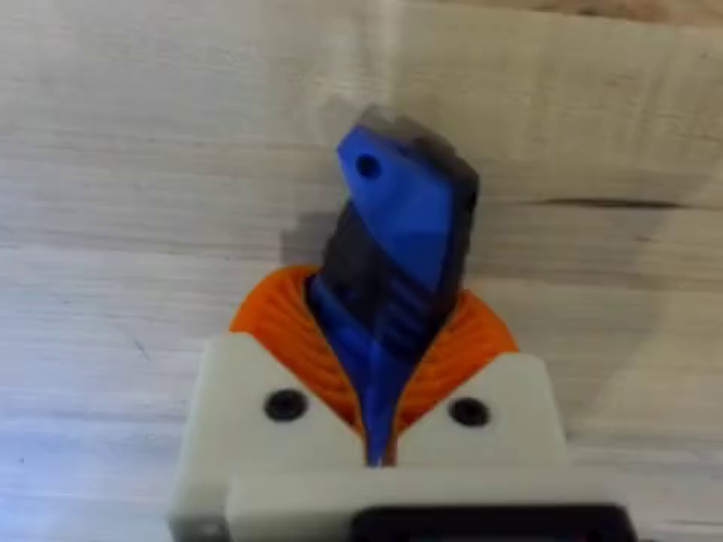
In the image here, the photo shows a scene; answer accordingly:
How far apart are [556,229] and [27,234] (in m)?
0.195

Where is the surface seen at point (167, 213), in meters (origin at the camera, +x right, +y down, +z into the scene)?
(-0.070, -0.021, 0.200)

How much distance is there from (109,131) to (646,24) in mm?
177

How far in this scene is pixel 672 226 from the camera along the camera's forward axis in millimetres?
201

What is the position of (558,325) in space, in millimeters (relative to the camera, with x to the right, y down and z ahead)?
(80, 22, 222)

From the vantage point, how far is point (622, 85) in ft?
0.582

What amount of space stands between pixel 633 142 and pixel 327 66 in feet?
0.350

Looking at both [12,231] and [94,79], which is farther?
[12,231]

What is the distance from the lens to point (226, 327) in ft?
0.732

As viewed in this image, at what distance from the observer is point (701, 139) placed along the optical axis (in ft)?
0.609

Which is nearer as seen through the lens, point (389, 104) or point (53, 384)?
point (389, 104)

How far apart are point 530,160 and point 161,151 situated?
12.7 cm

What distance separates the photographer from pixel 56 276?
0.212 meters

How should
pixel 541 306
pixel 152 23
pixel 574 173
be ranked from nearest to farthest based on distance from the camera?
1. pixel 152 23
2. pixel 574 173
3. pixel 541 306

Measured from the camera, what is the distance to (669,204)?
19.7cm

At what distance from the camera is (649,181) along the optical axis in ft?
0.634

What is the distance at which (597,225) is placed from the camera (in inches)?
7.92

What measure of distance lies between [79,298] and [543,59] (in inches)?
7.51

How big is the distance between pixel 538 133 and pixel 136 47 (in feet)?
0.438

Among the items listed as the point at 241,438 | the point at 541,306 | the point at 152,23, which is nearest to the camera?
the point at 241,438

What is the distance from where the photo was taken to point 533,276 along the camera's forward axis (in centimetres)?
21.1

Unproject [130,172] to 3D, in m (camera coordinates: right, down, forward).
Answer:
(-0.081, -0.034, 0.192)

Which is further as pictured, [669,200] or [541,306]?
[541,306]
